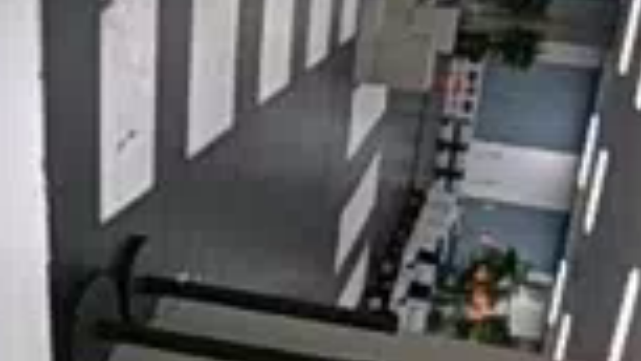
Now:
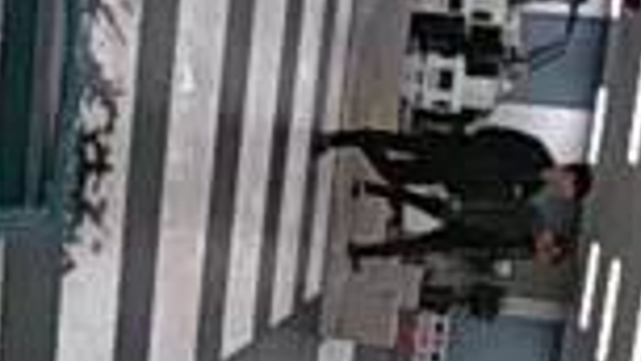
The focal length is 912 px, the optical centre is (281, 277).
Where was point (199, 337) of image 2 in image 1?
[236, 80]
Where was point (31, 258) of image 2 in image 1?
out of view
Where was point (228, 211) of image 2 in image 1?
out of view
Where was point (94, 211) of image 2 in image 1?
out of view
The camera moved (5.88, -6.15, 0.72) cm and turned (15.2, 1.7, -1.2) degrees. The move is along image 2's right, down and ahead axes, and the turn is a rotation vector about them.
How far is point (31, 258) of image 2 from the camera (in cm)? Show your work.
Match in image 1: out of view, so can't triangulate
Depth by eye ≈ 235.4 cm
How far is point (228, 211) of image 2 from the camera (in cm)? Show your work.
Match in image 1: out of view, so can't triangulate
Depth by eye ≈ 404.7 cm
